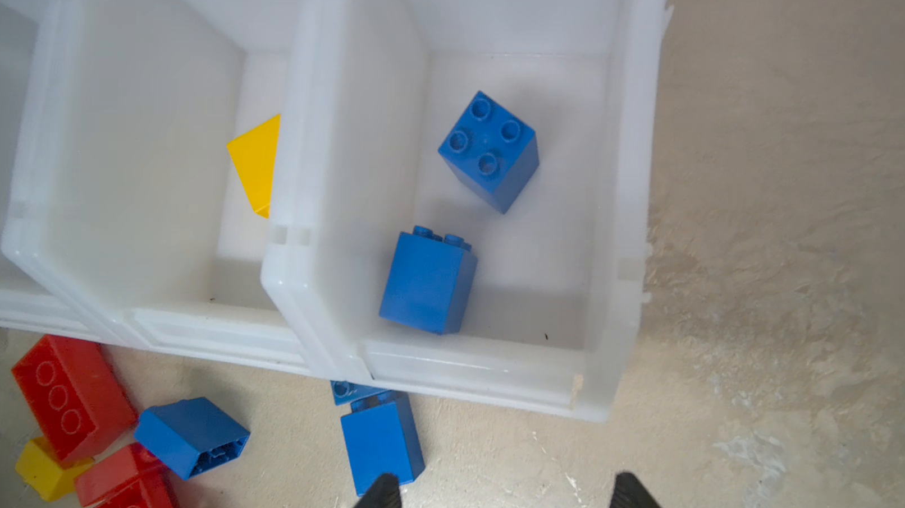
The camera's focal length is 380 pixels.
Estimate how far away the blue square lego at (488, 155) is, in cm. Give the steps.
Actual span ≈ 3.4 cm
Opposite edges: (467, 185), (516, 118)
Span in pixels = √((516 - 467)² + (185 - 118)²) = 83 px
Depth = focal length · actual span / span in pixels = 380 · 3.4 / 83 = 15.6 cm
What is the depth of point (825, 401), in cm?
17.7
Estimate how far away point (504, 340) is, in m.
0.198
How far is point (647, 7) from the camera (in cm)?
12.3
